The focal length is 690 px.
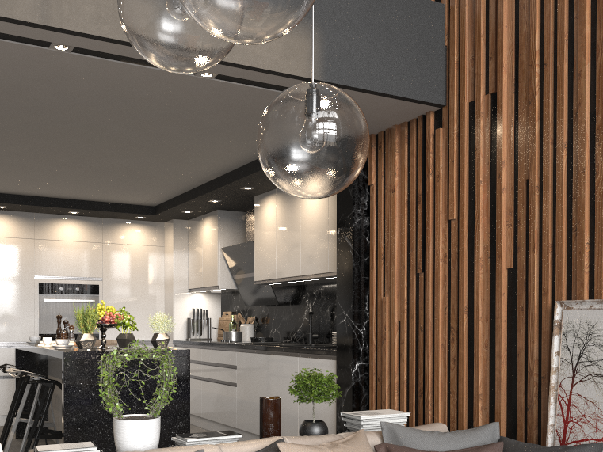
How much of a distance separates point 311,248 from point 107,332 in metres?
3.26

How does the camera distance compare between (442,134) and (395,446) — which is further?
(442,134)

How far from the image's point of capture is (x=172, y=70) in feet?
4.55

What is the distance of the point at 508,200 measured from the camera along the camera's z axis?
3828 millimetres

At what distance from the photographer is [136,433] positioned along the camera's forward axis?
298 cm

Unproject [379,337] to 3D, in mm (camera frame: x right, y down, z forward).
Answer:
(535, 759, 4682)

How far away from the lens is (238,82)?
3.93 m

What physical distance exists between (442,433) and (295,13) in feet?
8.54

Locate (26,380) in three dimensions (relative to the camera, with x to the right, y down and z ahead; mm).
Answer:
(-2009, 1119, 4906)

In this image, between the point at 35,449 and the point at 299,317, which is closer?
the point at 35,449

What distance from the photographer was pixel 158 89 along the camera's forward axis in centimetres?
400

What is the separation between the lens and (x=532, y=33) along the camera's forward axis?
3.79 m

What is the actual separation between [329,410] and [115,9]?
3022 mm

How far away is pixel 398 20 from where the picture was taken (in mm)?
4211

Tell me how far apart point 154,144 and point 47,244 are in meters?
3.06

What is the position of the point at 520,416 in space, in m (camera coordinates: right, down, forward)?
(1.16, 1.00, 3.58)

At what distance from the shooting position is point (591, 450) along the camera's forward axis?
283 centimetres

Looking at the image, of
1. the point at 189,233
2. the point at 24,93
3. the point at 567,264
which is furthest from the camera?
the point at 189,233

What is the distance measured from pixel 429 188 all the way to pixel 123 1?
10.6ft

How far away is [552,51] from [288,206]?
284 centimetres

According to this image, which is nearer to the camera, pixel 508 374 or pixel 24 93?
pixel 508 374

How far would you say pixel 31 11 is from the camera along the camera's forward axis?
3.16 m

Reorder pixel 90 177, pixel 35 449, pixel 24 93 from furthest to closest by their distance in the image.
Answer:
pixel 90 177 → pixel 24 93 → pixel 35 449
